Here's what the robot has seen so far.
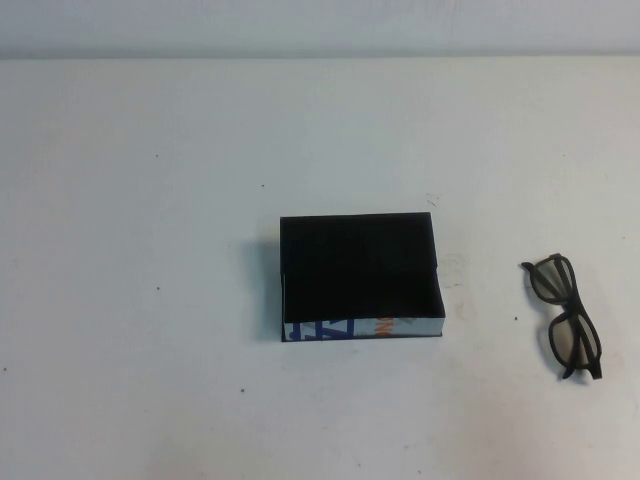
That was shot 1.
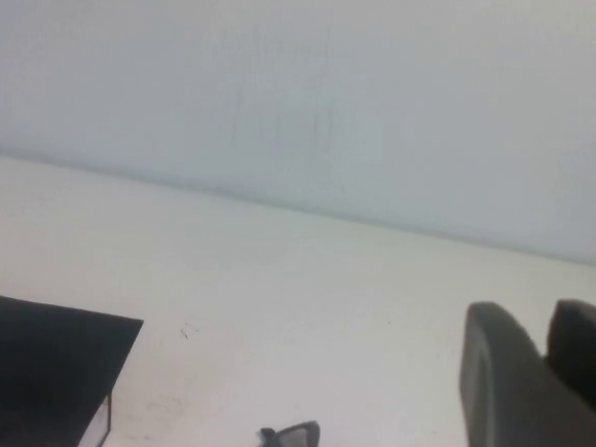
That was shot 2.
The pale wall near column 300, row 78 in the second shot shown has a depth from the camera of 73 centimeters.
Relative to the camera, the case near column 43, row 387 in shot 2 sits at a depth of 42 centimeters.
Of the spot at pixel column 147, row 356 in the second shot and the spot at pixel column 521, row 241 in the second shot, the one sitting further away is the spot at pixel column 521, row 241 in the second shot.
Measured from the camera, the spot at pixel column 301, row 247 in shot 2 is 75 centimeters away.
